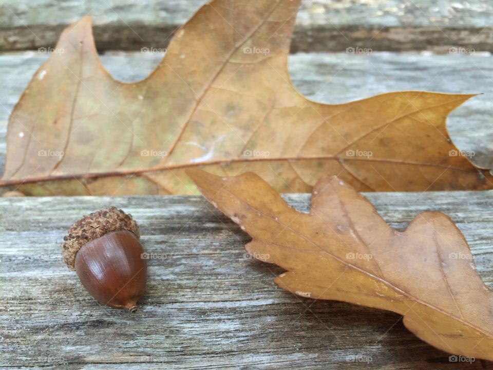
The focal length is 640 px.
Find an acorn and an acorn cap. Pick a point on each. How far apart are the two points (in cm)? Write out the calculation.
Acorn: at (108, 257), depth ≈ 12.5 cm
Acorn cap: at (94, 230), depth ≈ 12.9 cm
Difference in the image plane ≈ 0.6 cm
Depth difference = 12.9 - 12.5 = 0.4 cm
Total distance = √(difference in the image plane² + depth difference²) = √(0.6² + 0.4²) = 0.7 cm
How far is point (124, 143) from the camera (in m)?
0.155
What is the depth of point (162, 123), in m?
0.155
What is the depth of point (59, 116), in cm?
15.6
